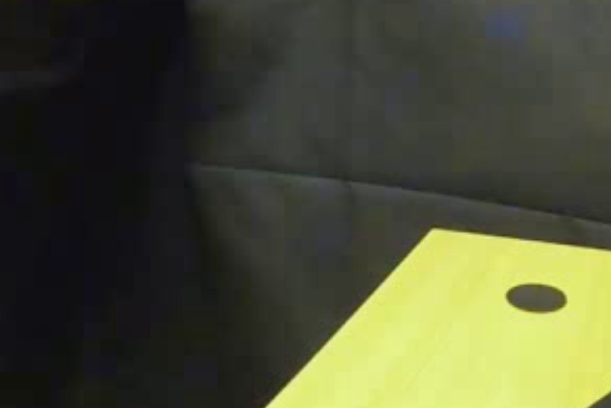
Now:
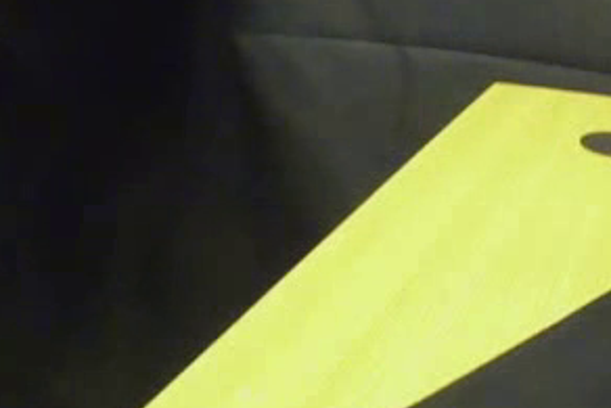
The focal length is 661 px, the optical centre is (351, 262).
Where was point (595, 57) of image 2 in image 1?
[530, 194]
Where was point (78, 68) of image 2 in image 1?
[44, 208]
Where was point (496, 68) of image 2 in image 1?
[436, 209]
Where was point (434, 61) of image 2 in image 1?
[378, 200]
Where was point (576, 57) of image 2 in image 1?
[512, 195]
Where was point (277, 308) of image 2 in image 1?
out of view
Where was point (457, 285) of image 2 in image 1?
out of view
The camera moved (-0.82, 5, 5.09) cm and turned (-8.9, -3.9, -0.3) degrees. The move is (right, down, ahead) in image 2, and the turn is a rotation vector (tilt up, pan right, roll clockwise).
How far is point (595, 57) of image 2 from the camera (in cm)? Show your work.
In image 1: (530, 194)
Lens distortion: too large to triangulate
Estimated depth ≈ 69.6 cm
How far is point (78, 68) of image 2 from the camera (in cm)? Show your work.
In image 1: (44, 208)
Lens distortion: too large to triangulate
Estimated depth ≈ 56.0 cm
